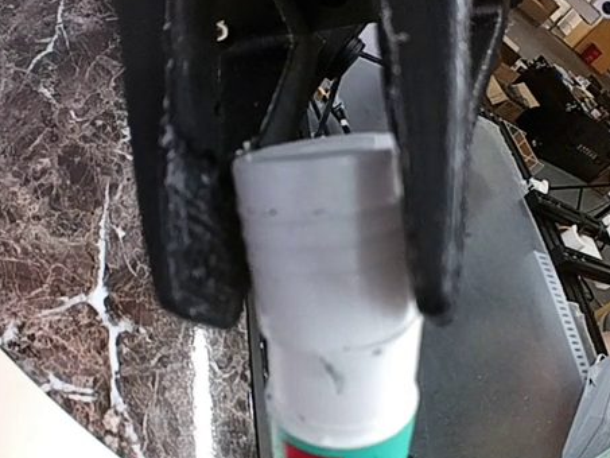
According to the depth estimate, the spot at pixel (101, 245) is 32 centimetres from the camera.
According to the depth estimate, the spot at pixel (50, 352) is 25 centimetres from the camera.
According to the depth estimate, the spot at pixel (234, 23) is 9 centimetres from the camera.
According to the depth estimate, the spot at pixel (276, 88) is 8 centimetres from the camera.
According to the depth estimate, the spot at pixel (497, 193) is 67 centimetres from the camera.
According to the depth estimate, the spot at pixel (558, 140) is 307 centimetres from the camera.
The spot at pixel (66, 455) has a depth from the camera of 22 centimetres.
